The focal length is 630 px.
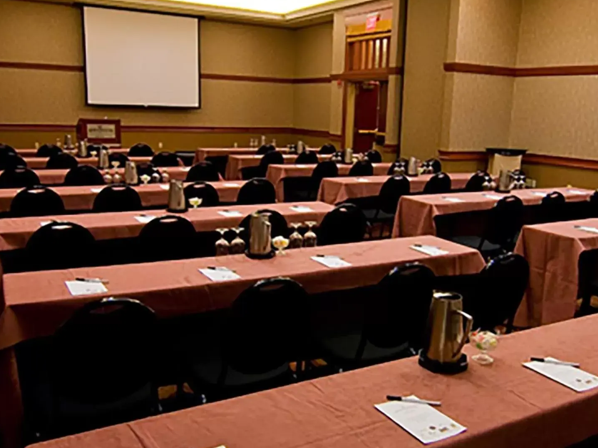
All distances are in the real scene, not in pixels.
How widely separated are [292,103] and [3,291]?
1458 centimetres

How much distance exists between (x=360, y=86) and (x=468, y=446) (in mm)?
12739

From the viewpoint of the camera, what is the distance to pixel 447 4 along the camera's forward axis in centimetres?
1013

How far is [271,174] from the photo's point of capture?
894cm

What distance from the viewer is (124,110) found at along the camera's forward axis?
14624 millimetres

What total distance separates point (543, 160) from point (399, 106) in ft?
8.79

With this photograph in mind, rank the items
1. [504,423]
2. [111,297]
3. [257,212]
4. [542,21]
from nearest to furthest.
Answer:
[504,423] → [111,297] → [257,212] → [542,21]

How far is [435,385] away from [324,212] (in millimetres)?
3196

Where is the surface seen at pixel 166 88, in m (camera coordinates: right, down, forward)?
(-3.16, -3.22, 15.02)

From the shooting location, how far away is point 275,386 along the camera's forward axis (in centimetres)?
289

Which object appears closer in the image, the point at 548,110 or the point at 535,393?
the point at 535,393

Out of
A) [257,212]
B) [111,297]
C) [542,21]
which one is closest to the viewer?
[111,297]

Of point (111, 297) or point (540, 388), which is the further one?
point (111, 297)

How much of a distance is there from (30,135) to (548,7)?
34.5 feet

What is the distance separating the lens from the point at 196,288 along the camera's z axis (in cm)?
312

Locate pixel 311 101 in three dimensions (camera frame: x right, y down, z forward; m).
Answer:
(0.31, -3.14, 16.28)

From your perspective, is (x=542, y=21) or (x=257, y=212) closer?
(x=257, y=212)

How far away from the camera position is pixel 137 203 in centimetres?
554

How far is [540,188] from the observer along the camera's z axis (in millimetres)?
8918

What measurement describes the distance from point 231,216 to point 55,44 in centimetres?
1073

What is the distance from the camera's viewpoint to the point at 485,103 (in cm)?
1052

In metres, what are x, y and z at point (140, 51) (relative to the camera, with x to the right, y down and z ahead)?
(-3.61, -3.93, 14.44)

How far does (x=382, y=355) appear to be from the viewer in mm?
3212
